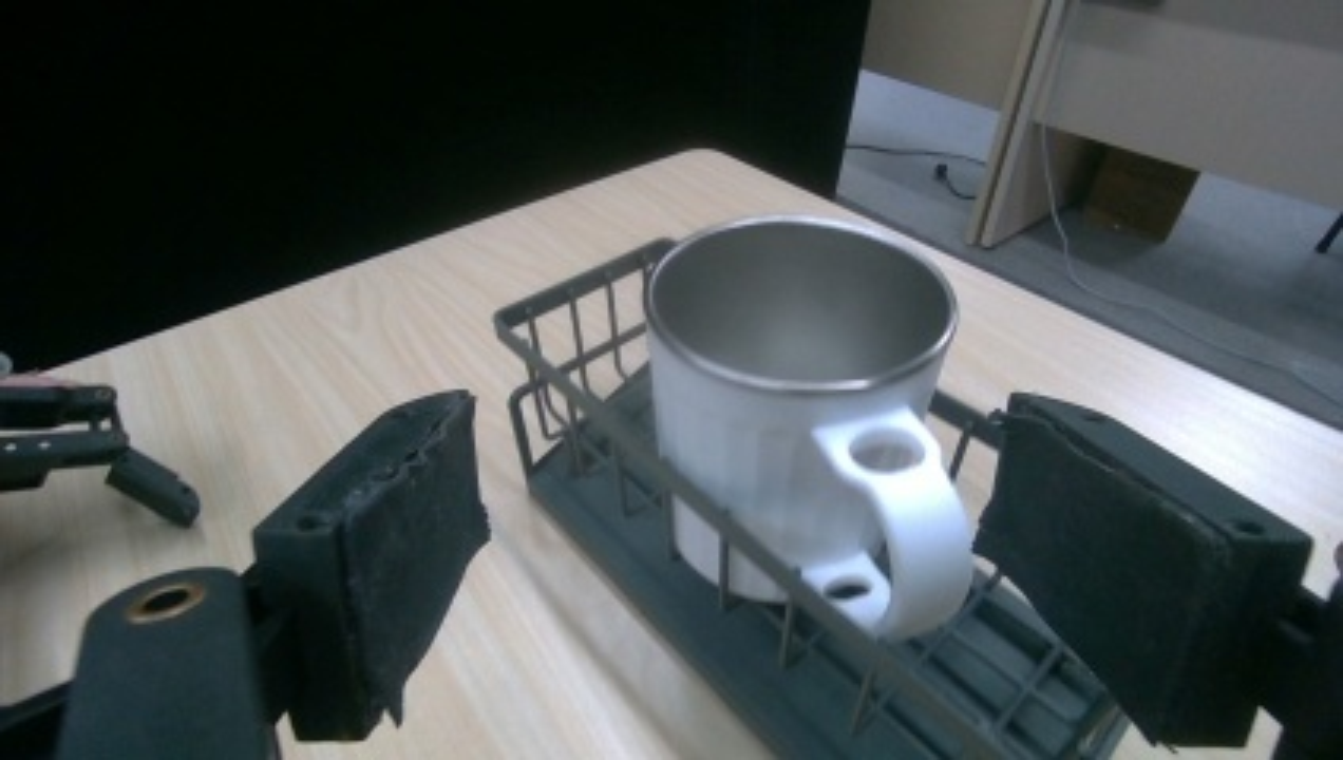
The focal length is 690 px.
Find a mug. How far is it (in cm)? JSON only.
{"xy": [799, 311], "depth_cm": 24.1}
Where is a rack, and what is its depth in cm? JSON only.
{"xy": [977, 688], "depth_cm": 22.3}
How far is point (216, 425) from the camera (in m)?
0.373
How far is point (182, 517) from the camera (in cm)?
31.1
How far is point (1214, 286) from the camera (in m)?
1.591
